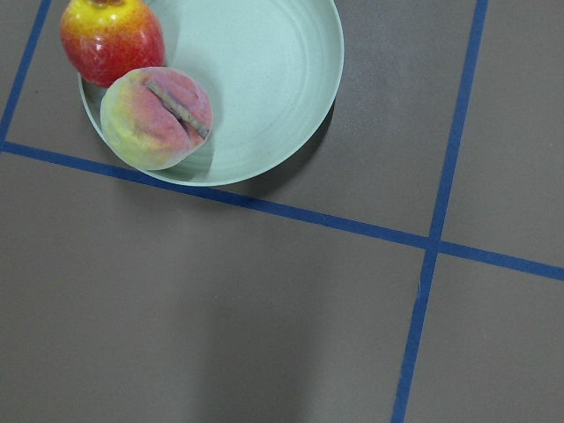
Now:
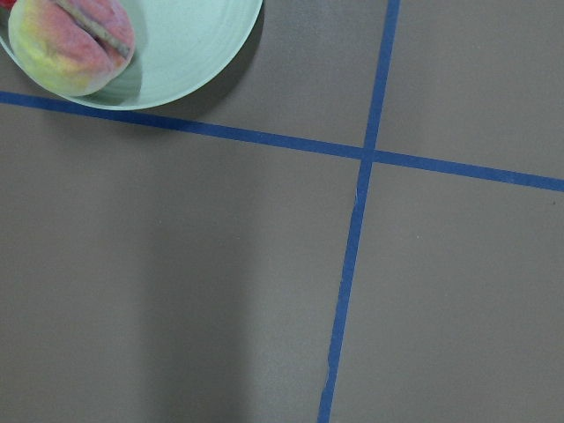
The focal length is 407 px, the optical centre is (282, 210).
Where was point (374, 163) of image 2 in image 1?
[439, 254]
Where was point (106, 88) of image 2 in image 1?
[180, 163]
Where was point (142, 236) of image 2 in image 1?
[196, 310]
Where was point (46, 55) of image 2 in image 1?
[133, 134]
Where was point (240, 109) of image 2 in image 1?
[305, 191]
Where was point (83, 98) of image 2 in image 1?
[157, 172]
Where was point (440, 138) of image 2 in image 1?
[509, 233]
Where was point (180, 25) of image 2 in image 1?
[254, 108]
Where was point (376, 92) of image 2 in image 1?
[444, 182]
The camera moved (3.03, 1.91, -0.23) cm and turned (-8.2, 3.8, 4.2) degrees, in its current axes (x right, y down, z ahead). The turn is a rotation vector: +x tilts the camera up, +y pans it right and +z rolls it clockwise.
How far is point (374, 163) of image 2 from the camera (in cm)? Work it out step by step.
Match in image 1: (439, 254)
Lens distortion: small
Corrected for the turn = (439, 254) rotated by (8.2, -3.8, -4.2) degrees = (409, 185)
Shift in x = 409 - 374 = 35 px
Pixels from centre = 409 - 282 = 127 px
Depth = (focal length * move right - pixels from centre * move ahead) / shift = (407 * 3.03 - 127 * (-0.23)) / 35 = (1233.21 - (-29.21)) / 35 = 1262.42 / 35 = 36.1 cm
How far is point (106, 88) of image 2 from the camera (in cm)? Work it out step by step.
Match in image 1: (180, 163)
Lens distortion: small
Corrected for the turn = (180, 163) rotated by (8.2, -3.8, -4.2) degrees = (142, 110)
Shift in x = 142 - 106 = 36 px
Pixels from centre = 142 - 282 = -140 px
Depth = (focal length * move right - pixels from centre * move ahead) / shift = (407 * 3.03 - (-140) * (-0.23)) / 36 = (1233.21 - 32.2) / 36 = 1201.01 / 36 = 33.4 cm
